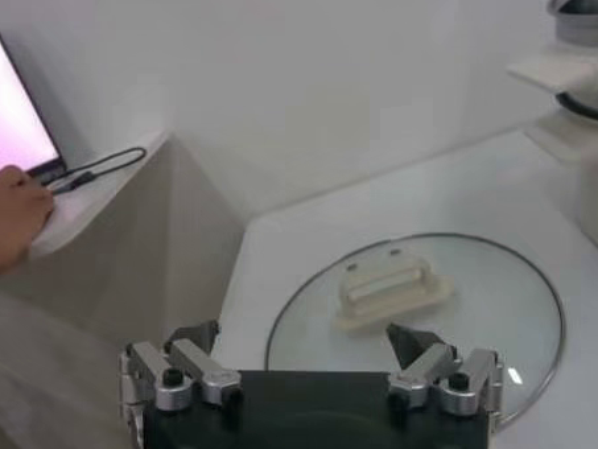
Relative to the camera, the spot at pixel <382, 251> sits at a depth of 21 inches.
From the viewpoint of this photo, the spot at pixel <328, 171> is 29 inches away.
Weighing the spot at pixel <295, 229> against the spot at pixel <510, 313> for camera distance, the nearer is the spot at pixel <510, 313>.
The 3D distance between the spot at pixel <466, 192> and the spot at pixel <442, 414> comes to 19 inches.
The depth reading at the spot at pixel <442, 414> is 6 inches.
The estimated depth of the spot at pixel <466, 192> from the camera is 23 inches.
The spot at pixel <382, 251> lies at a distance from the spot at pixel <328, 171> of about 9 inches.
